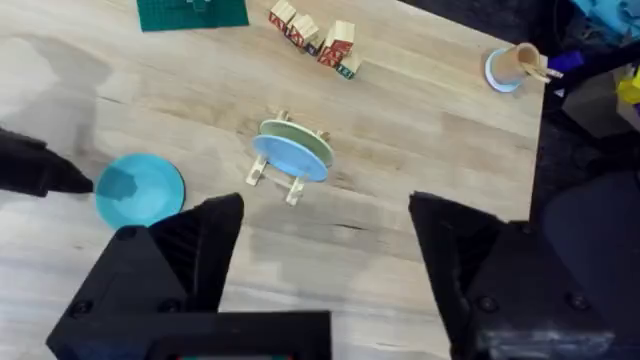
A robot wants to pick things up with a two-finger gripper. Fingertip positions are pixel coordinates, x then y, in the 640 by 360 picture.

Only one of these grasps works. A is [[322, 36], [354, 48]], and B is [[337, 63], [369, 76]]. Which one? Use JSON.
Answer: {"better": "A", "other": "misses"}

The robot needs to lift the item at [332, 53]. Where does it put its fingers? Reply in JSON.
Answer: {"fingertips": [[322, 38], [353, 48]]}

